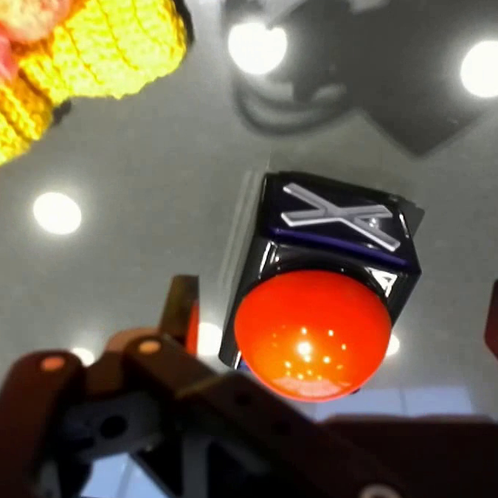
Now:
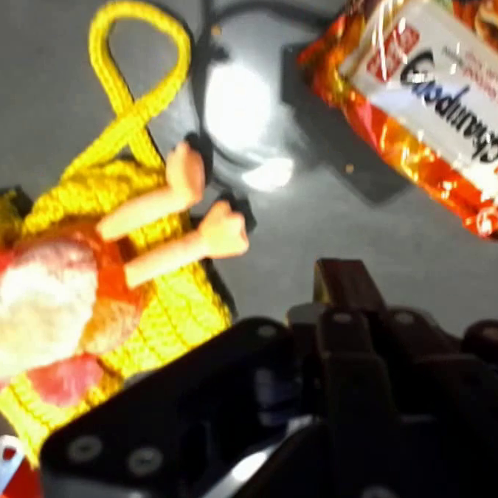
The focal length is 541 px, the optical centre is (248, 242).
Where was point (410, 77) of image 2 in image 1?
out of view
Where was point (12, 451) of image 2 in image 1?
out of view
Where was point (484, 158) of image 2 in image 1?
out of view
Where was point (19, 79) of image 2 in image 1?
out of view
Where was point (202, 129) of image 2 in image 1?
out of view
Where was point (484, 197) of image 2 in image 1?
out of view
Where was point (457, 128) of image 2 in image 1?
out of view
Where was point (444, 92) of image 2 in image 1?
out of view
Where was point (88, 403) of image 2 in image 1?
[3, 114]
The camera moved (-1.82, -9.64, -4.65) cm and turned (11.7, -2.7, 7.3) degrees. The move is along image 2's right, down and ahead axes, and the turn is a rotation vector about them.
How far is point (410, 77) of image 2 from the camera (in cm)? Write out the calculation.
Same point in image 1: out of view, so can't triangulate
Depth by eye ≈ 27.0 cm
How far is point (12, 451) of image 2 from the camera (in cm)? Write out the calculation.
Same point in image 1: out of view, so can't triangulate
Depth by eye ≈ 37.9 cm
